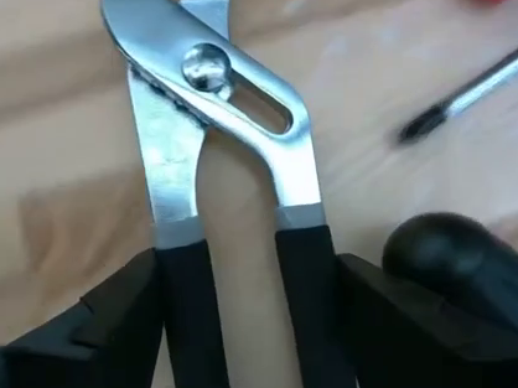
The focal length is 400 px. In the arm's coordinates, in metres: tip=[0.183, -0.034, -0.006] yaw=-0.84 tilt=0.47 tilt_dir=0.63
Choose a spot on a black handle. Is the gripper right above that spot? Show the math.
Black handle: at (305, 248)
Going straight down, the gripper lands at: (244, 266)
Offset right in the image: about 0.012 m
Offset up in the image: about 0.004 m
Image right, in the arm's axes = (cos(yaw), sin(yaw)) = (cos(-0.84), sin(-0.84)) = (0.667, -0.745)
Image up, in the arm's axes = (-sin(yaw), cos(yaw)) = (0.745, 0.667)
Move = offset right * image right + offset up * image up = 0.012 * (0.667, -0.745) + 0.004 * (0.745, 0.667) = (0.011, -0.006) m
Target = tip + move = (0.183, -0.034) + (0.011, -0.006) = (0.194, -0.040) m
Length of the move = sqrt(0.011^2 + (-0.006)^2) = 0.013 m
Lined up (within 0.02 m)? 0.013 < 0.02, so yes
